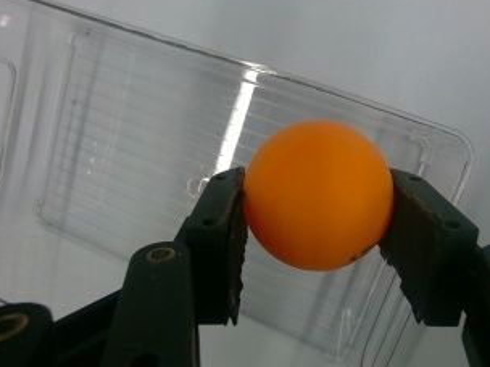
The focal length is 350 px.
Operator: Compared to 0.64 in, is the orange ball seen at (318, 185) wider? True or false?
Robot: true
